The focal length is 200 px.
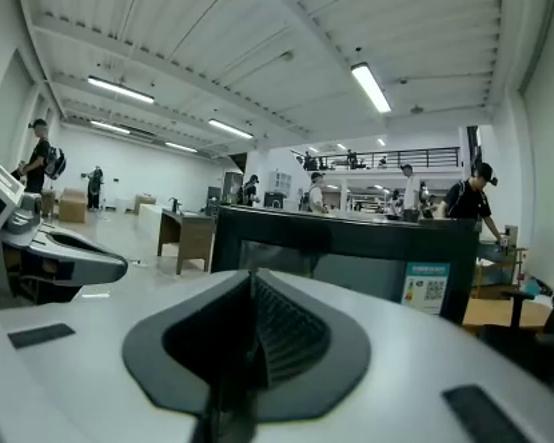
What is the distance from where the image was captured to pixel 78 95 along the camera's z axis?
8.555ft

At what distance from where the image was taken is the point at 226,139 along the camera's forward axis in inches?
167.25

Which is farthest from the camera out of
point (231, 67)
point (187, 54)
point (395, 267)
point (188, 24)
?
point (231, 67)

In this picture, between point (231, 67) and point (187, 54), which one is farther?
point (231, 67)

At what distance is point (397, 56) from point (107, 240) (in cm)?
499.7

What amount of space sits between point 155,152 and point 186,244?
11.045 ft

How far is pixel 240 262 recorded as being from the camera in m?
0.303

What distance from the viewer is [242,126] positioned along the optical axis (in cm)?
405.5

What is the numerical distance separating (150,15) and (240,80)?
1567 mm

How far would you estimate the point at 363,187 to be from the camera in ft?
15.179

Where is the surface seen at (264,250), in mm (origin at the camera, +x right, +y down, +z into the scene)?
(-17, 41, 292)

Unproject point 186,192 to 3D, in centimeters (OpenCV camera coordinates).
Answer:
(-230.5, -66.5, 476.5)

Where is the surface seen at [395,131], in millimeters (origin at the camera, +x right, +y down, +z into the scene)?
(2234, -1541, 3177)

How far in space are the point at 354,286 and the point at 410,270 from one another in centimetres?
7.9

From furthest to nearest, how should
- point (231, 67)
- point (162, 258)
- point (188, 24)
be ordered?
point (162, 258)
point (231, 67)
point (188, 24)

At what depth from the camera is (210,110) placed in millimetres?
3521

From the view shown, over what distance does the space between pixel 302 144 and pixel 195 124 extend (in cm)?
252.3

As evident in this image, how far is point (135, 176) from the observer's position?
4343mm

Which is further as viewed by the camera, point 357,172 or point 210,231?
point 357,172

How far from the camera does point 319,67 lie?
2059 millimetres

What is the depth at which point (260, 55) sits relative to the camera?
1.907 m

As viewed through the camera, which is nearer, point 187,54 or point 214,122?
point 187,54

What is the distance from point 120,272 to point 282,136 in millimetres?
4456
